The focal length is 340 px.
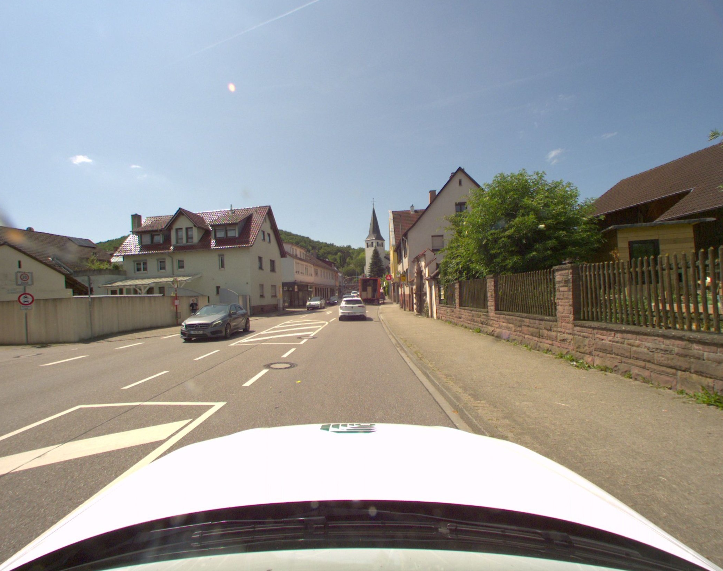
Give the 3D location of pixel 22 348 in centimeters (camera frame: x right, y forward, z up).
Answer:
(-1502, 1395, -274)

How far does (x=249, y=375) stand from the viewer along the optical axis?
21.3ft

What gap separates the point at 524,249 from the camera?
36.4 feet

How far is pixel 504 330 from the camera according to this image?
952 centimetres

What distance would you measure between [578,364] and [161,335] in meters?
16.9

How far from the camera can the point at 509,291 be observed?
9.51 m

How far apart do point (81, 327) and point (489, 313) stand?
17650 millimetres

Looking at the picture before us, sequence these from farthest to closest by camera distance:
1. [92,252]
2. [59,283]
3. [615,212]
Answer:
[92,252] → [615,212] → [59,283]

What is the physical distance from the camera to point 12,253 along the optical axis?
1954cm

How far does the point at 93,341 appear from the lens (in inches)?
574

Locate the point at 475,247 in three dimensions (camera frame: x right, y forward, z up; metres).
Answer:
(3.99, 12.29, 1.31)

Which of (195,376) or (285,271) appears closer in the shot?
(195,376)

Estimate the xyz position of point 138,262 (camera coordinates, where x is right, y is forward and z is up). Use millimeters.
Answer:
(-23446, 34082, 2401)

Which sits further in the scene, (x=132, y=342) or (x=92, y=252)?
(x=92, y=252)

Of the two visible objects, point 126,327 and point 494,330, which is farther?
point 126,327

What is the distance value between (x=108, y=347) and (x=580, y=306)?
15.2 m

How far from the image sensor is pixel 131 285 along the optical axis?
3022 centimetres

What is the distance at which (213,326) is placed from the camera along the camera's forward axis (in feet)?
42.3

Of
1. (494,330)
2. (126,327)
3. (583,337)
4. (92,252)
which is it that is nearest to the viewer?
(583,337)

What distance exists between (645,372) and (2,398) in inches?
401

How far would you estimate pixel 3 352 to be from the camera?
1288cm

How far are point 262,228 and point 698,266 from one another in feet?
117

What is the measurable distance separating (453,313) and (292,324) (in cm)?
882
